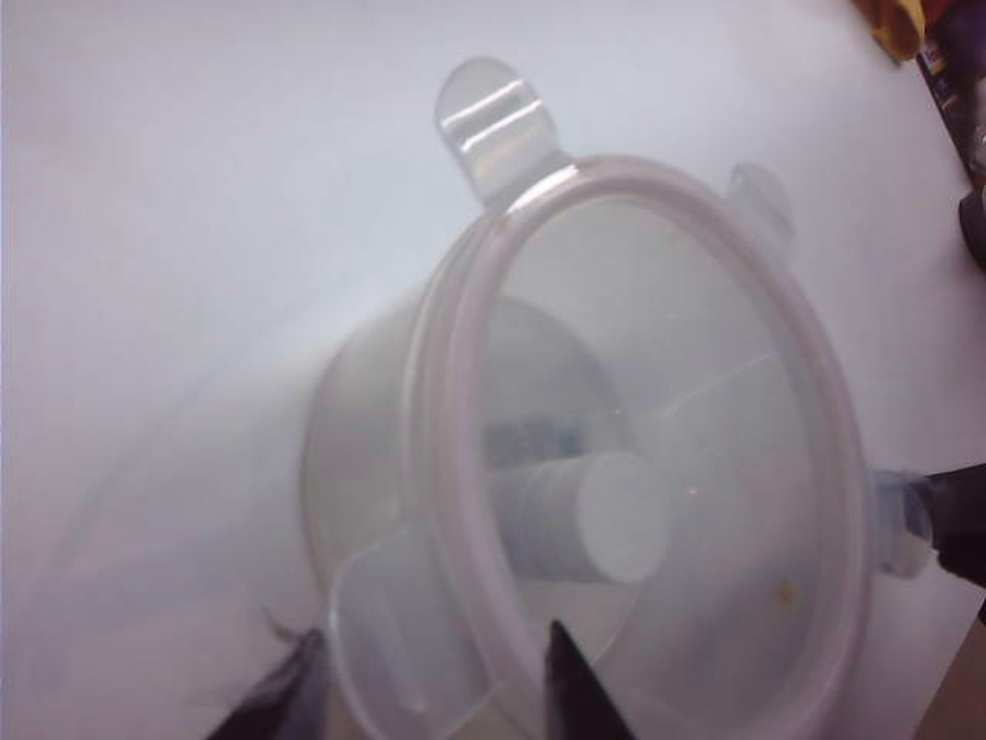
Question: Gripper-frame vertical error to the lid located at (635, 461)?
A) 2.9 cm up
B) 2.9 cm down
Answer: B

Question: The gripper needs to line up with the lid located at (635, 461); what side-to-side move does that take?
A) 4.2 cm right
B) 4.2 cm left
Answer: A

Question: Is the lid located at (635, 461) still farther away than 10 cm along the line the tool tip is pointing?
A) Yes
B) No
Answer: B

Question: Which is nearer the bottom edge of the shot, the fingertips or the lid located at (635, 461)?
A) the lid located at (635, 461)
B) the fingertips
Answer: B

